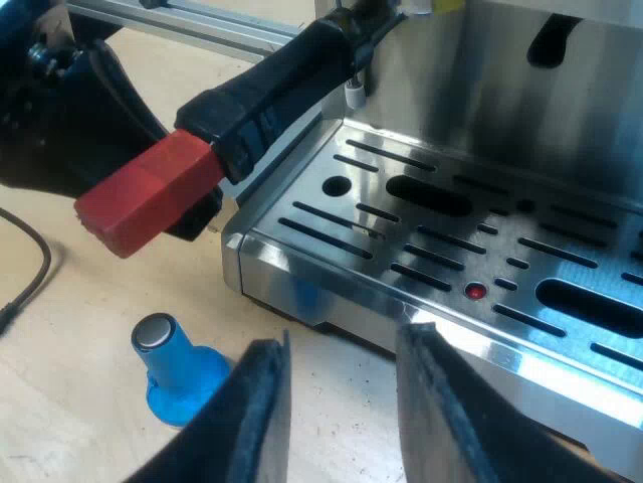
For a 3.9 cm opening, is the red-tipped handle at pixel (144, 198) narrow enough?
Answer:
yes
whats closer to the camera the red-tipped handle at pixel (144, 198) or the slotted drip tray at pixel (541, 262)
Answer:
red-tipped handle
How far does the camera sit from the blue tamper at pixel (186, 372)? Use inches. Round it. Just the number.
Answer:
13
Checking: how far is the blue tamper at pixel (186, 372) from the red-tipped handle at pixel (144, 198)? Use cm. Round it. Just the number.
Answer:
16
